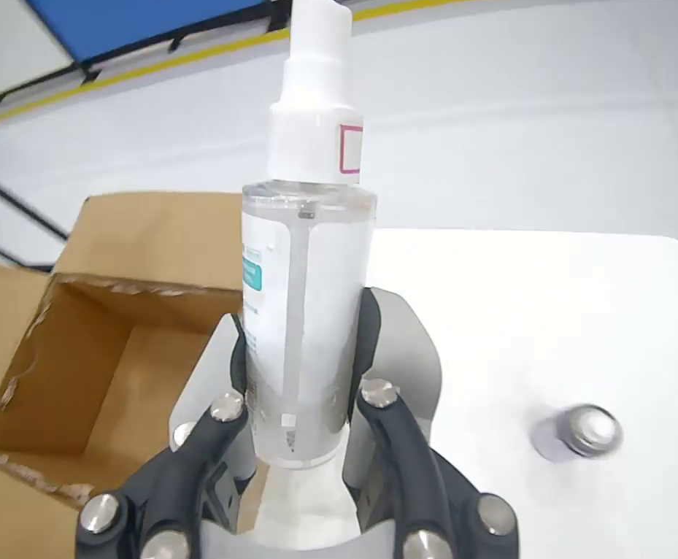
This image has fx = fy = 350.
Checking the bottle at pixel (302,296) against the surface at (117,60), the farther from the camera turns out to be the surface at (117,60).
The surface at (441,35) and the small round metal-topped can at pixel (576,433) differ in depth, and the closer of them is the small round metal-topped can at pixel (576,433).
The direct distance between the box at pixel (69,362) and the bottle at pixel (302,296) works out to 20 in.
Comparing the box at pixel (69,362) with the surface at (563,527), the object at greater depth is the box at pixel (69,362).
The segment joining the surface at (395,4) and the small round metal-topped can at pixel (576,433) has a length of 89 in.
The distance separating the surface at (441,35) and the surface at (166,41) is roughly 69 in.
The surface at (166,41) appears at a camera distance of 90 in.
As the crow flies, the surface at (117,60) to the surface at (480,182) is 104 in.
